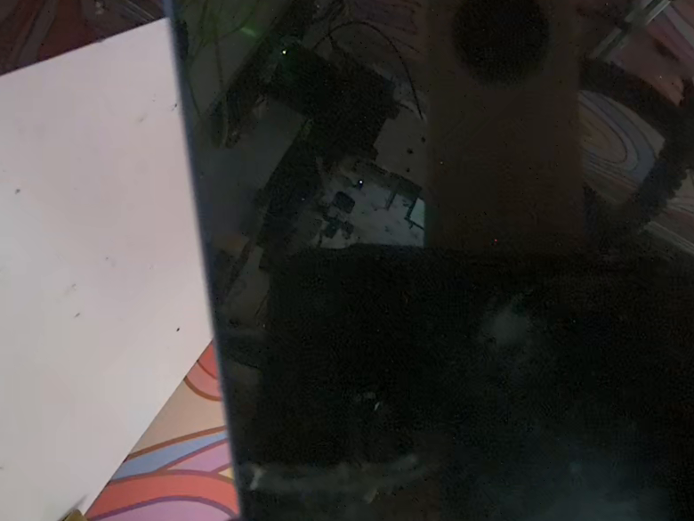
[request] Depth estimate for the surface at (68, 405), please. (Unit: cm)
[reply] ~38.4 cm
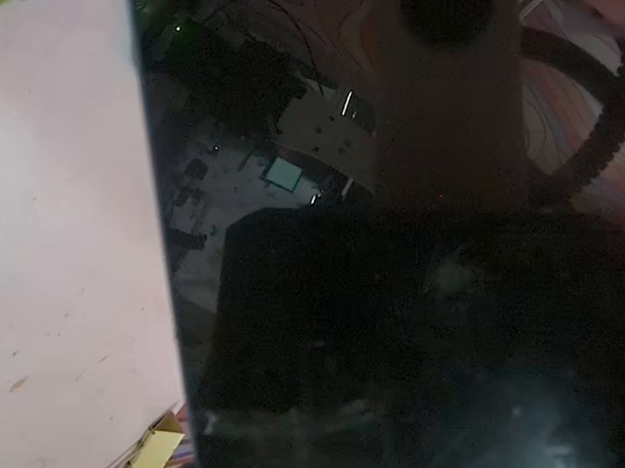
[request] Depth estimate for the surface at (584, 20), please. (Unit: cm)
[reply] ~6.9 cm
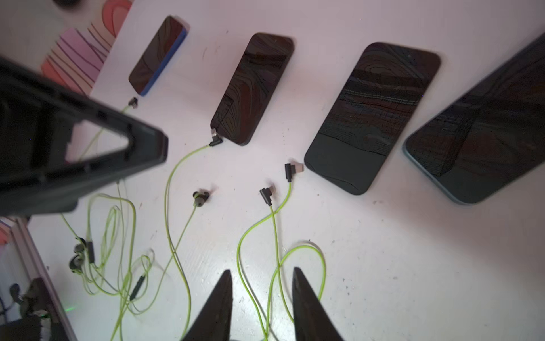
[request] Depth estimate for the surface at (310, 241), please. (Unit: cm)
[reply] ~20.6 cm
